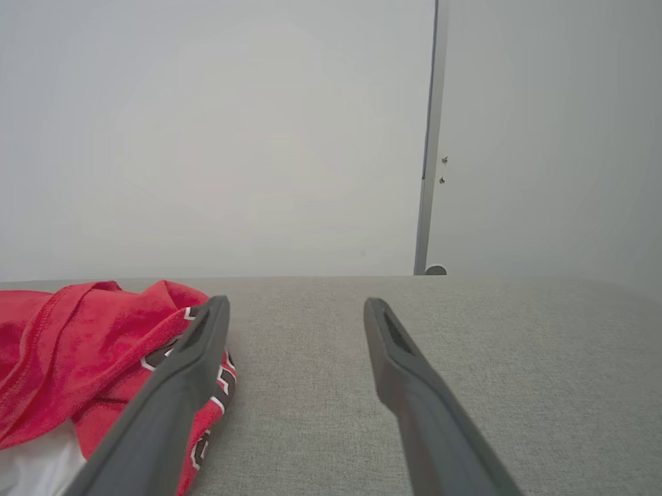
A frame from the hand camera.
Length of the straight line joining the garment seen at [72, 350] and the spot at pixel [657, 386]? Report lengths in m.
about 0.414m
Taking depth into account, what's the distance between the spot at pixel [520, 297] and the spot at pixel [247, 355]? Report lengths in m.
about 0.307m
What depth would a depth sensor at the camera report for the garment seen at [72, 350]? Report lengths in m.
about 0.177m
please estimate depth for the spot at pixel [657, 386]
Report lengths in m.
about 0.268m
